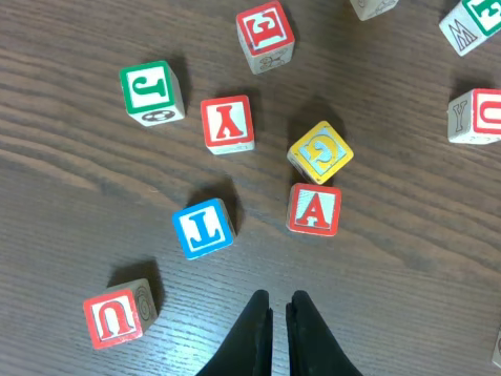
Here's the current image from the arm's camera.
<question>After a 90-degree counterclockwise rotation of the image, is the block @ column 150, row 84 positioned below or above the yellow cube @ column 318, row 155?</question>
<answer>Below</answer>
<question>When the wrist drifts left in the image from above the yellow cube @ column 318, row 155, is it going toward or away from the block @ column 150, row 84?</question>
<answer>Toward</answer>
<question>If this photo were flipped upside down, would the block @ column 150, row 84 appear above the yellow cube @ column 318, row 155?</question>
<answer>No</answer>
